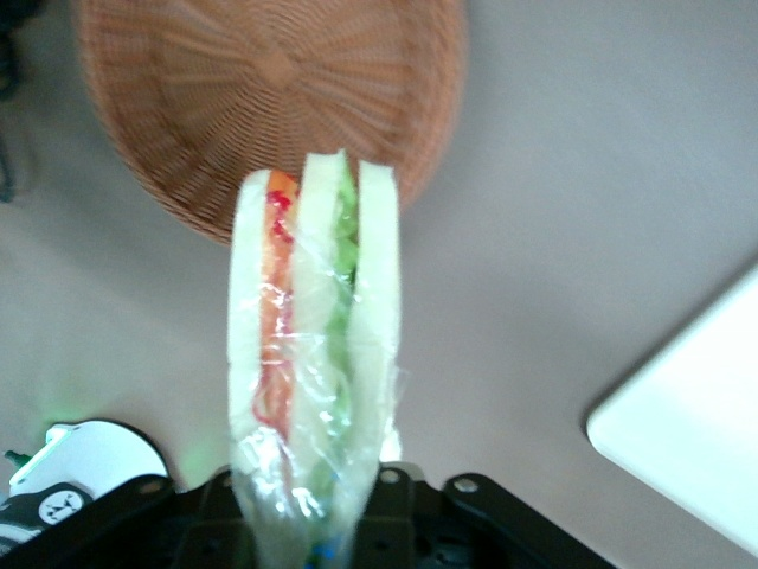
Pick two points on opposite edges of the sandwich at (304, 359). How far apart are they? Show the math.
True size ≈ 4.0 cm
Endpoints: (227, 359), (396, 359)
Apparent size = 396 - 227 = 169 px
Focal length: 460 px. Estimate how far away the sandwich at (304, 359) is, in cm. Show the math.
Distance from the camera = focal length × true size / apparent size = 460 × 4.0 / 169 = 10.9 cm
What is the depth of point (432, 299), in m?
0.448
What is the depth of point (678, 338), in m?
0.419
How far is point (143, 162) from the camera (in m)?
0.387
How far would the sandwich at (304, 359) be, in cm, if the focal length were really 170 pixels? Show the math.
Distance from the camera = focal length × true size / apparent size = 170 × 4.0 / 169 = 4.0 cm
